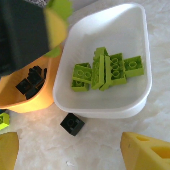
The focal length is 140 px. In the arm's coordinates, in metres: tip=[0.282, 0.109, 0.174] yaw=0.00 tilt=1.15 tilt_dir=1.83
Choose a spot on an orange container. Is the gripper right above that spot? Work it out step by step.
Orange container: pixel (25, 101)
Where the gripper would land: (123, 166)
Offset right in the image ≈ -0.150 m
Offset up in the image ≈ 0.114 m
Image right, in the arm's axes = (cos(yaw), sin(yaw)) = (cos(0.00), sin(0.00)) = (1.000, 0.000)
Image up, in the arm's axes = (-sin(yaw), cos(yaw)) = (0.000, 1.000)
Move = offset right × image right + offset up × image up = -0.150 × (1.000, 0.000) + 0.114 × (0.000, 1.000) = (-0.150, 0.114) m
New position = tip + move = (0.282, 0.109) + (-0.150, 0.114) = (0.132, 0.223) m
Distance to move = √((-0.150)² + 0.114²) = 0.188 m
Lined up (within 0.02 m)? 0.188 ≥ 0.02, so no
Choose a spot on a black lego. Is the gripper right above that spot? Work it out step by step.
Black lego: pixel (72, 124)
Where the gripper would land: (123, 166)
Offset right in the image ≈ -0.071 m
Offset up in the image ≈ 0.070 m
Image right, in the arm's axes = (cos(yaw), sin(yaw)) = (cos(0.00), sin(0.00)) = (1.000, 0.000)
Image up, in the arm's axes = (-sin(yaw), cos(yaw)) = (0.000, 1.000)
Move = offset right × image right + offset up × image up = -0.071 × (1.000, 0.000) + 0.070 × (0.000, 1.000) = (-0.071, 0.070) m
New position = tip + move = (0.282, 0.109) + (-0.071, 0.070) = (0.211, 0.179) m
Distance to move = √((-0.071)² + 0.070²) = 0.100 m
Lined up (within 0.02 m)? 0.100 ≥ 0.02, so no
